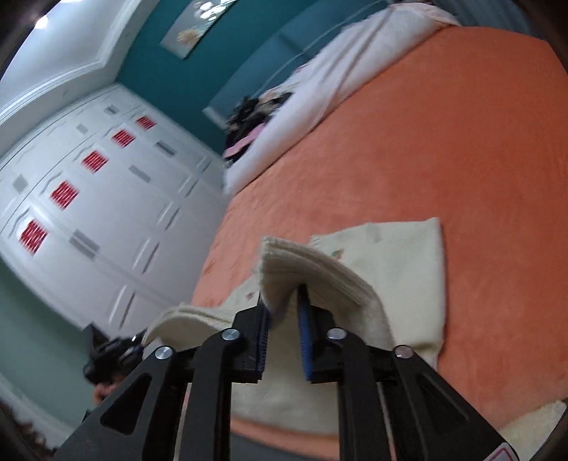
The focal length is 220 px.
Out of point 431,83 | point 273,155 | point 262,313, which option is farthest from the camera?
point 273,155

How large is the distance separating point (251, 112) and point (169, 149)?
107.6 cm

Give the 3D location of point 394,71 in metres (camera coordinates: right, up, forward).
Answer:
(0.458, 0.697, 0.627)

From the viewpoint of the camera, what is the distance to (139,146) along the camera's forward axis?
1.521m

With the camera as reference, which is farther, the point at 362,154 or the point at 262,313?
the point at 362,154

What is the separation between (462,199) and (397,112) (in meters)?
0.372

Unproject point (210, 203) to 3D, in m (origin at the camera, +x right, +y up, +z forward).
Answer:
(-0.668, 0.333, 1.905)

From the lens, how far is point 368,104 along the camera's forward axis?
61.5 centimetres

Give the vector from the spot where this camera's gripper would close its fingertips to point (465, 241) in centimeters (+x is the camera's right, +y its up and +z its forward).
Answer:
(20.7, 3.4, 6.0)

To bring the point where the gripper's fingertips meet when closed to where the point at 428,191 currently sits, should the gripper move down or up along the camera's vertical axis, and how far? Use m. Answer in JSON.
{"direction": "up", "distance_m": 0.107}

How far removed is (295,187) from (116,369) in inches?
25.76

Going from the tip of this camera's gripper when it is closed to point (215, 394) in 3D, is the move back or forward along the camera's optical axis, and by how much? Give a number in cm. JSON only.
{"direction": "back", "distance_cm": 7.9}

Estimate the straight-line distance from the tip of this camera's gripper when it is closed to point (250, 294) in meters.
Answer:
0.348

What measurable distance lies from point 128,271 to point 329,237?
1.369 m

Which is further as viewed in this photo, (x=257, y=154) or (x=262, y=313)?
(x=257, y=154)

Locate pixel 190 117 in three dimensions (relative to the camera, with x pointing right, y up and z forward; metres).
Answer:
(-0.929, 1.213, 1.802)

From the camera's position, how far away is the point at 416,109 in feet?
1.290

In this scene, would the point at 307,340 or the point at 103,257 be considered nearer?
the point at 307,340

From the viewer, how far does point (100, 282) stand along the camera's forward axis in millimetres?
992

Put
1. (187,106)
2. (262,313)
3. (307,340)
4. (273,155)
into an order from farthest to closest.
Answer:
(187,106) → (273,155) → (262,313) → (307,340)

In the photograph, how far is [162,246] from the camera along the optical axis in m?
1.410

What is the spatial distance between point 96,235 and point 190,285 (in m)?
0.782

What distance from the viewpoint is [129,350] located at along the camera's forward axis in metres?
0.277

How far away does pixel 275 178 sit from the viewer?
84.0cm

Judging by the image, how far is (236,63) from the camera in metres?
1.374

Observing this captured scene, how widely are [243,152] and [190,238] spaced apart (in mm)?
872

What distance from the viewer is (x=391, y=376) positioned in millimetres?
62
